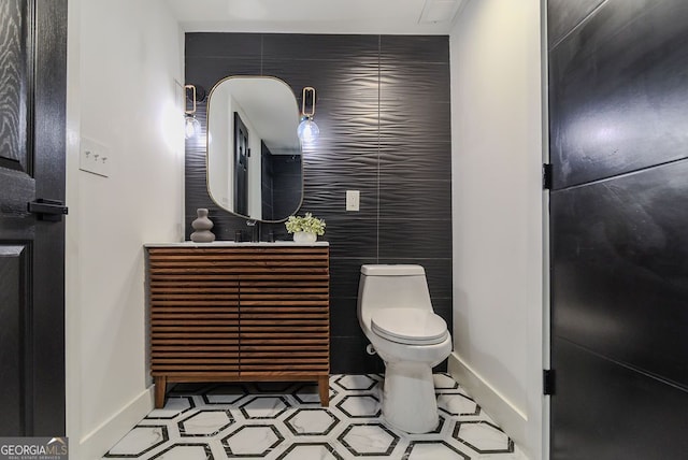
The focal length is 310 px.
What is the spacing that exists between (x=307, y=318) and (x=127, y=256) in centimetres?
90

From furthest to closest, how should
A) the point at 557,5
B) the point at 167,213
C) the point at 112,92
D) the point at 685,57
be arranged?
the point at 167,213, the point at 112,92, the point at 557,5, the point at 685,57

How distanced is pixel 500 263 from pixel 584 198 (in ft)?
1.82

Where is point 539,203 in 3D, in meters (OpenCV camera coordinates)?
(0.75, -0.10, 1.19)

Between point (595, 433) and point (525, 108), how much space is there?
118 centimetres

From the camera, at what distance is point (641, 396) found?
819 mm

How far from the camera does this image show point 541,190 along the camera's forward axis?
1180 mm

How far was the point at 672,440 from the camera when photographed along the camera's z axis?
747mm

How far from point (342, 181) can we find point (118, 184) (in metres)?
1.20

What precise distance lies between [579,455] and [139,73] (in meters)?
2.41

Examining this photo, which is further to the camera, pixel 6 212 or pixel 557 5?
pixel 557 5

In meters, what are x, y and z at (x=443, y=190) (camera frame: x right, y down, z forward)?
(0.67, -0.26, 2.08)

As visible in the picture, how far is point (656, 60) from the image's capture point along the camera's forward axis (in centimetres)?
77

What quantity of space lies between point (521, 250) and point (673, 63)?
0.75 meters

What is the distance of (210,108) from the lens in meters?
2.04

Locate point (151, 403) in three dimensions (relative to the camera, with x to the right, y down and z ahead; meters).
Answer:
(-0.98, 0.88, 1.57)

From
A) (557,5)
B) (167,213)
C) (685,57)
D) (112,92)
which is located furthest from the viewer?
(167,213)

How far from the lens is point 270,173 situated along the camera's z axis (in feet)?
6.72

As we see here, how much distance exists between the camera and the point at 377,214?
6.75 feet

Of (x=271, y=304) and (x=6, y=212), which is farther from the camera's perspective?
(x=271, y=304)

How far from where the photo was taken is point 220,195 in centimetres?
203

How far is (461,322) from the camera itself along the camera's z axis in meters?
1.93

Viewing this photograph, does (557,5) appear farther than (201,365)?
No
